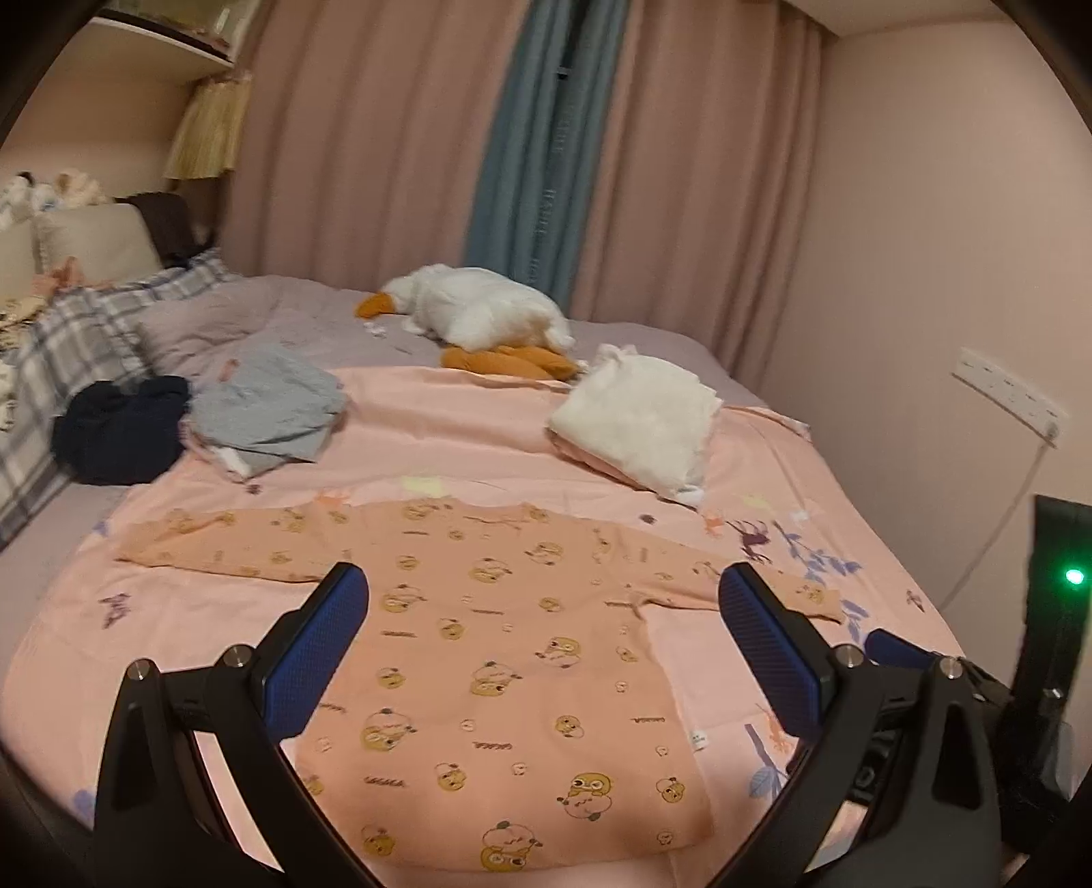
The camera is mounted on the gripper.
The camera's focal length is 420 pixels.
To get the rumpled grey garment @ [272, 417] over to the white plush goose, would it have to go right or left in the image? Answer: right
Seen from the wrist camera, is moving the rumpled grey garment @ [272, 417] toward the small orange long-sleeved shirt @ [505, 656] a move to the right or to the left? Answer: right
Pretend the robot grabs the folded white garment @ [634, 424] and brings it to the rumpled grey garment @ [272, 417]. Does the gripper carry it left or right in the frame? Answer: left
